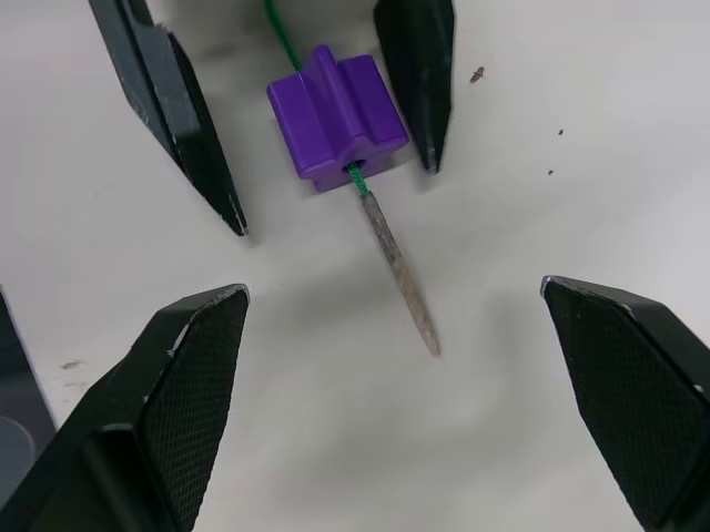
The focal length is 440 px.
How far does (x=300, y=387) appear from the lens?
0.385 ft

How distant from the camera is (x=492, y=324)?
0.422ft

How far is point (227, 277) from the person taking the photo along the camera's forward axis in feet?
0.411

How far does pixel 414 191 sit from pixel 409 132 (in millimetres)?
19

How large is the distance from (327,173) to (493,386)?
0.076 metres

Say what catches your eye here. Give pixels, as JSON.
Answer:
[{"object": "lace", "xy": [393, 261]}]

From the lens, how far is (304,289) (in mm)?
128

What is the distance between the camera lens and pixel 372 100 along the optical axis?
121mm

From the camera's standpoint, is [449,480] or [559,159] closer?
[449,480]

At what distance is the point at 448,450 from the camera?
119 millimetres

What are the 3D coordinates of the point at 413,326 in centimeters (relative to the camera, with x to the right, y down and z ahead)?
(1.7, 1.9, 12.9)

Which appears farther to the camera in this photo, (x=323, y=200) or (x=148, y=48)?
(x=323, y=200)

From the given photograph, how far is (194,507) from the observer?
70 mm

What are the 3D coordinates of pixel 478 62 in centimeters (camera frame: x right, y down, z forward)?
(4.1, -6.7, 14.4)

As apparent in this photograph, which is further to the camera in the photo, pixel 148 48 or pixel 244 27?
pixel 244 27

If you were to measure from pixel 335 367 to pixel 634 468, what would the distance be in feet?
0.240

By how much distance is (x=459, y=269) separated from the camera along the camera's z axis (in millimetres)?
133

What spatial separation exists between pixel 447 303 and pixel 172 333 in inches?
3.30
